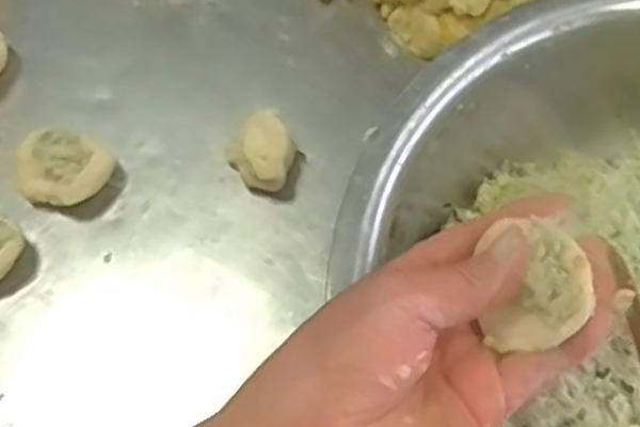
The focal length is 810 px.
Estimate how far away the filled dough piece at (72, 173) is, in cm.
49.0
